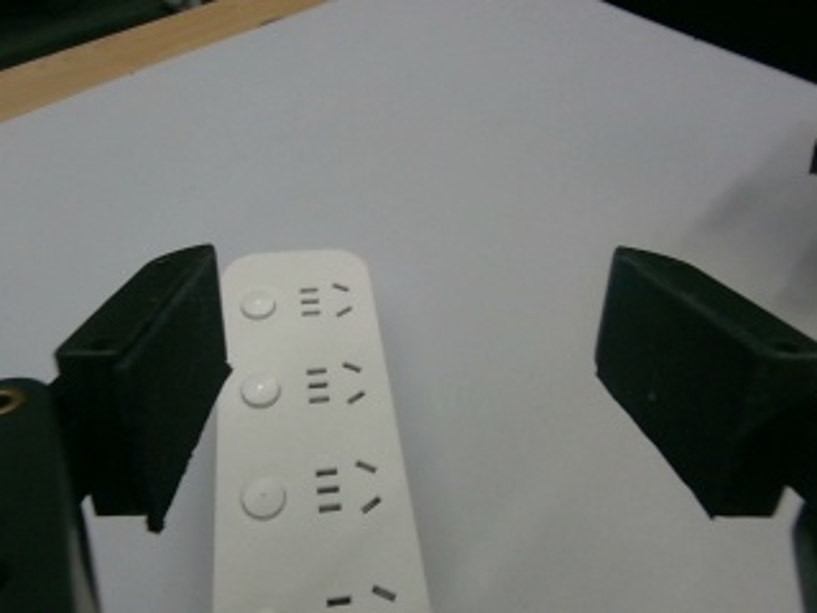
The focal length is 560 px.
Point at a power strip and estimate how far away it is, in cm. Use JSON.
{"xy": [317, 552], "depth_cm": 18.1}
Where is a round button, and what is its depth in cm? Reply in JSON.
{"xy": [266, 491], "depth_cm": 19.0}
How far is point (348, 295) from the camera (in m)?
0.248
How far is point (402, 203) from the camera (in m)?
0.334
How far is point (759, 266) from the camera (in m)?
0.316
